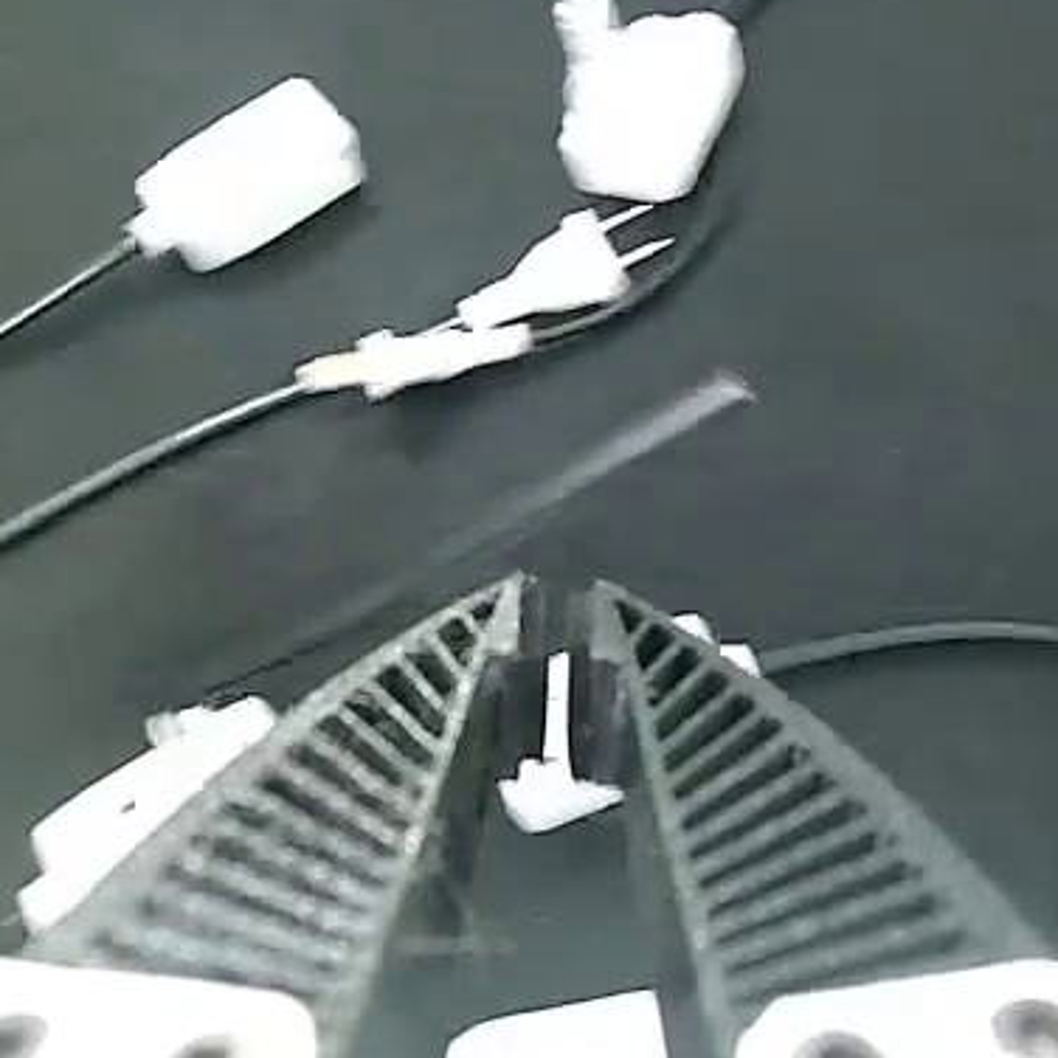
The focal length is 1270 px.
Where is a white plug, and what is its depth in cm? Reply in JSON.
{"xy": [268, 164], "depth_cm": 32.7}
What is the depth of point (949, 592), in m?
0.277
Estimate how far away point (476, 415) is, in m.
0.307
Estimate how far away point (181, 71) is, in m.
0.360
